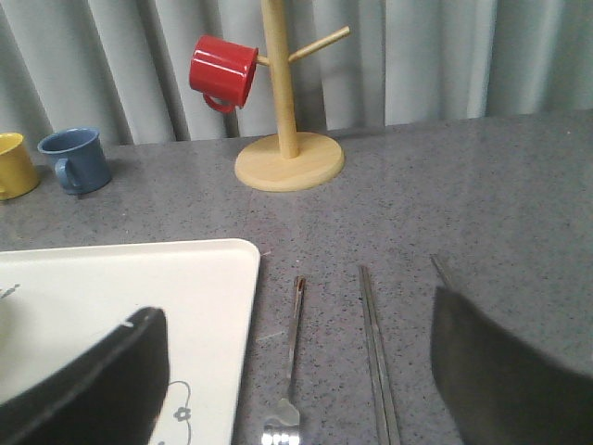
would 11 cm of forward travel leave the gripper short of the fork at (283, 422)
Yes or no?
Yes.

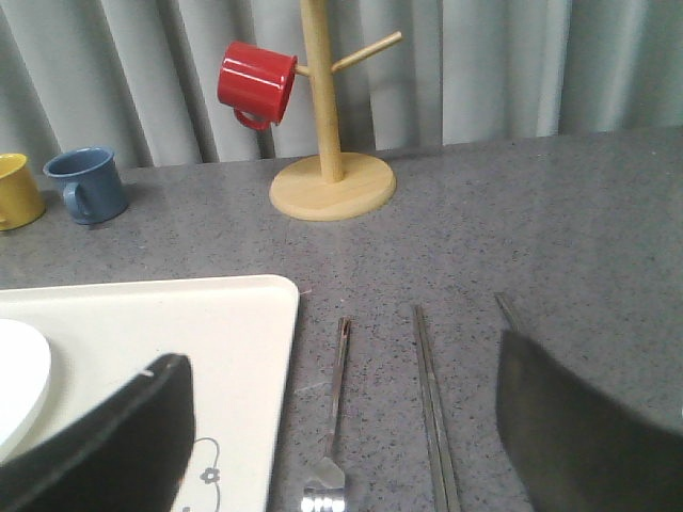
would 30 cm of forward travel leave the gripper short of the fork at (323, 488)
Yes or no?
No.

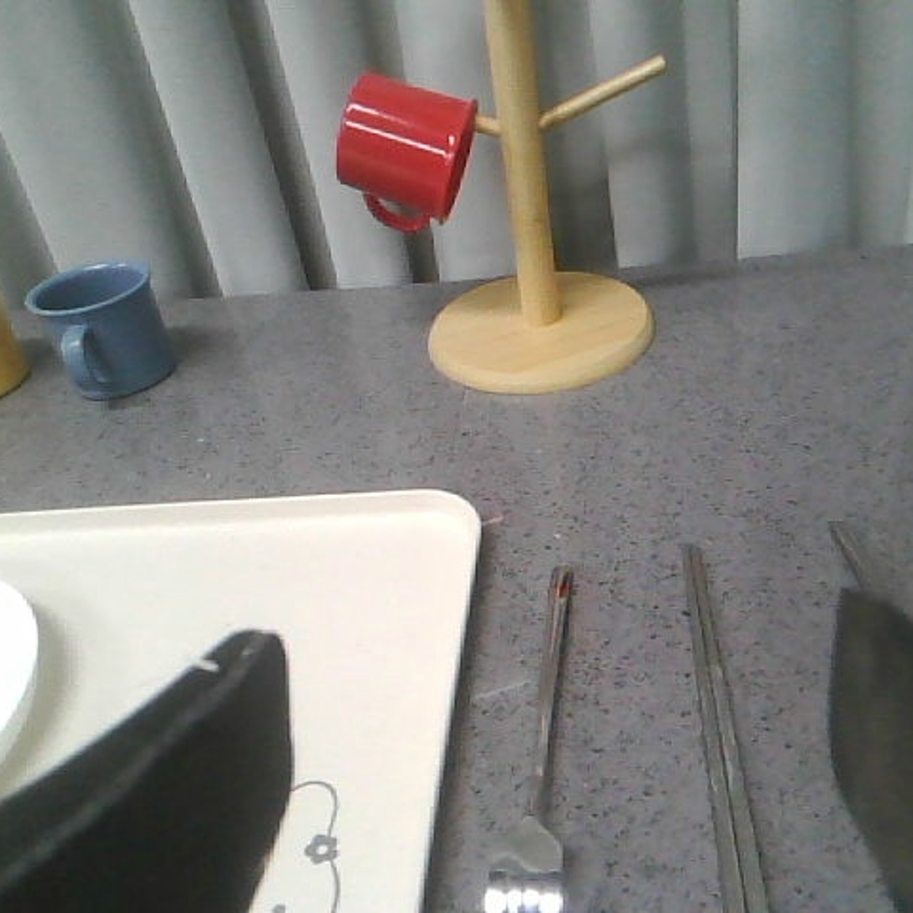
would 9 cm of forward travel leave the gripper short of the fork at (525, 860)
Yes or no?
Yes.

